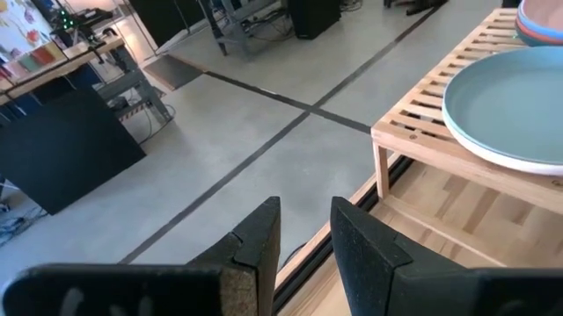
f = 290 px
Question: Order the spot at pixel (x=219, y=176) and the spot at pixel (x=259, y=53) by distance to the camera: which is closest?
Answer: the spot at pixel (x=219, y=176)

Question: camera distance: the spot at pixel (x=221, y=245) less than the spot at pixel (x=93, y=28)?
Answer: yep

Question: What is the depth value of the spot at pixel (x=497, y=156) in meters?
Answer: 0.28 m

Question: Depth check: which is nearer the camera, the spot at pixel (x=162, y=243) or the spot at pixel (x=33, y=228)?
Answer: the spot at pixel (x=162, y=243)

